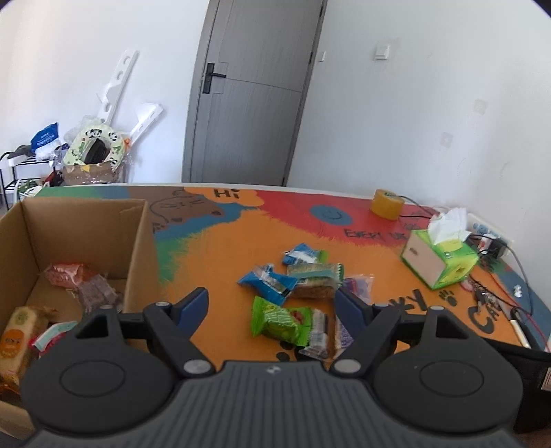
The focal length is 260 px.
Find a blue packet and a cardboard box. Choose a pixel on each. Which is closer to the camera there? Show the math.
Blue packet: at (269, 281), depth: about 27.2 cm
Cardboard box: at (86, 241), depth: about 20.9 cm
Compare the depths: 20.9 < 27.2
Closer to the camera: cardboard box
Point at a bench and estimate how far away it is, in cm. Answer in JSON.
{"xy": [224, 248], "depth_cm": 35.2}
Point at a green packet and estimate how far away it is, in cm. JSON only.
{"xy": [282, 321], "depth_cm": 22.4}
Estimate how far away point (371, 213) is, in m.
0.586
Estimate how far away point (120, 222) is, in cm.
21.5
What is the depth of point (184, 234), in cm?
36.4
